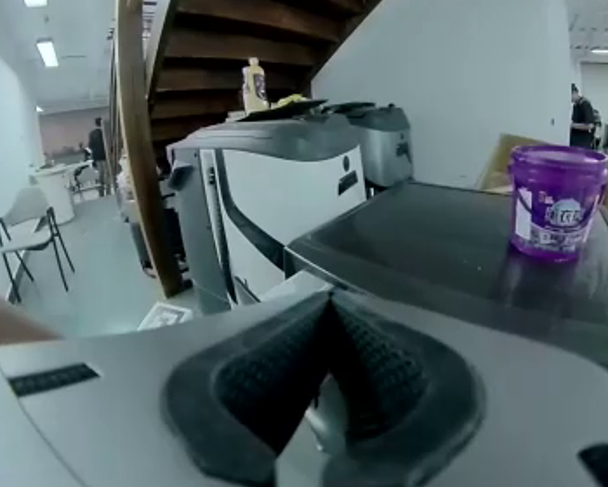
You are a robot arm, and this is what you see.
Distance from camera: which is greater, the spot at (x=271, y=101) or the purple tub at (x=555, y=197)? spot at (x=271, y=101)
Let me know how far beyond the spot at (x=389, y=284) the spot at (x=99, y=247) sits along the viewing direction. Use millimetres. No need to be exact. Leave out the unit. 2230
Depth reading at the spot at (x=244, y=136), in millimetres? No need to be exact. Leave out the unit. 725
Tell me the distance from the viewpoint to the spot at (x=277, y=122). Use millimetres. No need to be exact. Leave out the unit. 726
What depth does the camera see the spot at (x=131, y=261) at, in millimetres? No need to be exact. Leave out the unit. 2334
does the spot at (x=164, y=33) exceed 600mm in distance from the camera yes
Taking depth into account, what's the distance between the spot at (x=389, y=284) and the purple tub at (x=555, y=197), in millimetres? No need to be exact. Leave out the unit. 286
